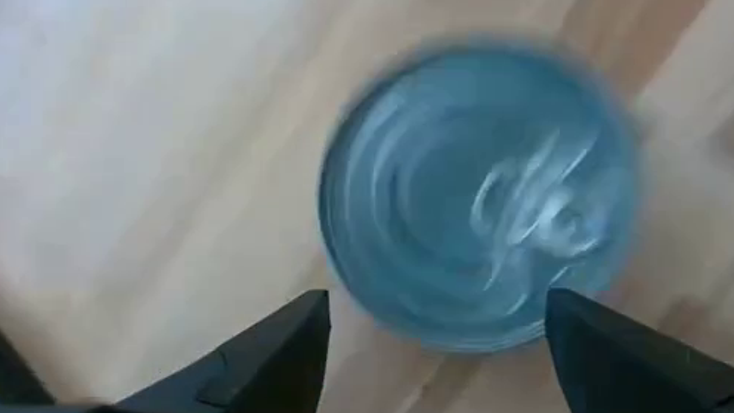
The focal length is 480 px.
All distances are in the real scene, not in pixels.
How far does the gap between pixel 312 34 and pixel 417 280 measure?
0.116 meters

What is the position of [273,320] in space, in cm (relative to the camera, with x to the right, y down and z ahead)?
(-1.7, 2.1, 8.7)

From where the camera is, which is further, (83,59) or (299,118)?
(83,59)

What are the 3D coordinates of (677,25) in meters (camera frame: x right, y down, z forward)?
(0.101, -0.059, 0.150)

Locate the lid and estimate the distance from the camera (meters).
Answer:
(479, 198), 0.131 meters

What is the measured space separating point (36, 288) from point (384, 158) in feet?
0.605

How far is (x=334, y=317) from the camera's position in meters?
0.174

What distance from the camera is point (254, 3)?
0.689ft

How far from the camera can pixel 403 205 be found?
0.451 feet

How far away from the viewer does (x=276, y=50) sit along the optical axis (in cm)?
20.2

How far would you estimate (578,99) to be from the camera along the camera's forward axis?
0.125 metres

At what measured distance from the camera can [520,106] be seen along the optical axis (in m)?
0.131

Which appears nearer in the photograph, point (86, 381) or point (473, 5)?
point (473, 5)

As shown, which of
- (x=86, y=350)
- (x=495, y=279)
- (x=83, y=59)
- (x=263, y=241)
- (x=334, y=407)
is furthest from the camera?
(x=83, y=59)

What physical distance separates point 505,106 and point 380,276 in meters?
0.059

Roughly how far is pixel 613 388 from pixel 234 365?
0.061 meters

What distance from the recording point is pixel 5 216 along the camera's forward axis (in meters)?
0.240

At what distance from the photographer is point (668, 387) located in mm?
62
